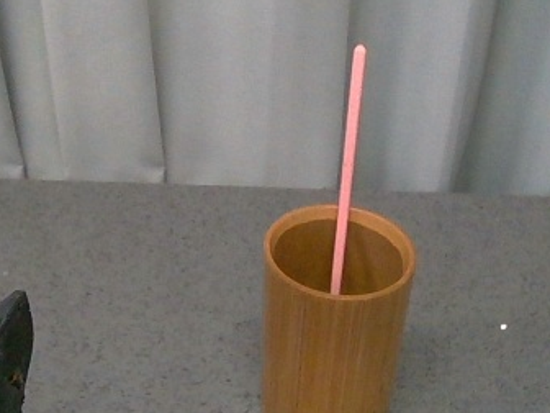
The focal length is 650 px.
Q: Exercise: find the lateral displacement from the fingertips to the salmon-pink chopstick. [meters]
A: 0.063 meters to the right.
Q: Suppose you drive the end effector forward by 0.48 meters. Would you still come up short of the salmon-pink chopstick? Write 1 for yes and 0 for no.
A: 0
